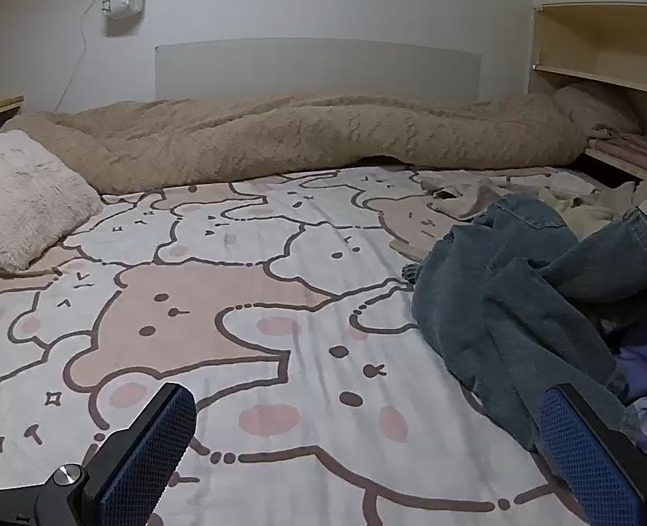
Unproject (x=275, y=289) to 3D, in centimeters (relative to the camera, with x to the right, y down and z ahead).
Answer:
(-7.3, 4.0, 61.9)

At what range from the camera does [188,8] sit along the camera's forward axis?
1.093 metres

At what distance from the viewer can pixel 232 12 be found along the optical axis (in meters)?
1.129

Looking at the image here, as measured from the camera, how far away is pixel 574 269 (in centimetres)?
40.7

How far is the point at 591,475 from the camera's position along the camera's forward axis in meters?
0.068

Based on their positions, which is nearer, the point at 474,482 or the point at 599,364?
the point at 474,482

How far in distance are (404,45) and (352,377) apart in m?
1.231

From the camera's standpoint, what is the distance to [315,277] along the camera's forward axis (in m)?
0.646

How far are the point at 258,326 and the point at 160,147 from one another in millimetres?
739

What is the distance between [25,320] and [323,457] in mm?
534

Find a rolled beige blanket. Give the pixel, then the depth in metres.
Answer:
[313,133], 1.067 metres

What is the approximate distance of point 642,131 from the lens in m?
1.105

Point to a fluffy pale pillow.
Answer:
(11, 192)

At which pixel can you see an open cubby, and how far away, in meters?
(617, 61), 1.156 meters

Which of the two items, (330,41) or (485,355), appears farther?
(330,41)

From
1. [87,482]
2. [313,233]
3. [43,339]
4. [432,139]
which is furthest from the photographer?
[432,139]

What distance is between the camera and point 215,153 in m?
1.039

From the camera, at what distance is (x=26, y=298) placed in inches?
23.13

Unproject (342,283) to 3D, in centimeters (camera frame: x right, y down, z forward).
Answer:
(2.9, 3.2, 62.5)

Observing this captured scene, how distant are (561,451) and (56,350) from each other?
59.2 cm
